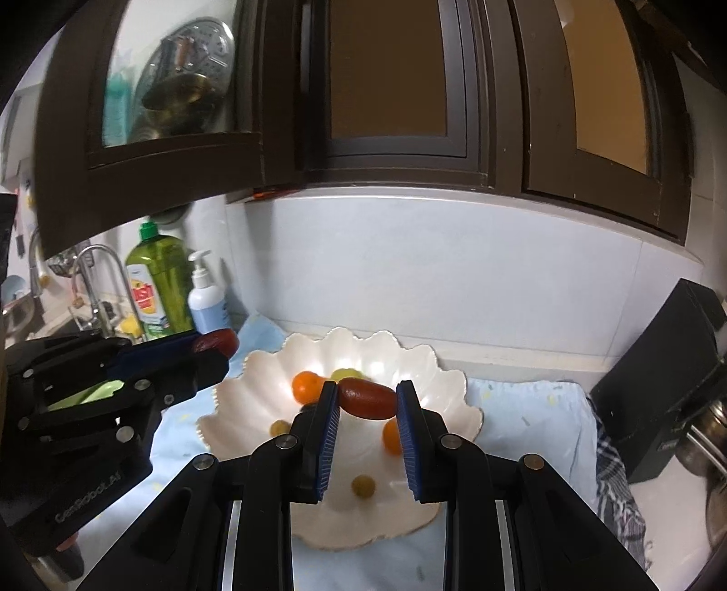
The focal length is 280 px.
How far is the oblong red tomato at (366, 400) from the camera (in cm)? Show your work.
True size ≈ 1.7 cm
Endpoints: (365, 419), (368, 380)
Size in pixels = √((368 − 365)² + (419 − 380)²) = 39 px
Depth = focal length × true size / size in pixels = 280 × 1.7 / 39 = 12.2 cm
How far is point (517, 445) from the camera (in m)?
0.26
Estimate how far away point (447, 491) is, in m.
0.07
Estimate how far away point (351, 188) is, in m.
0.34
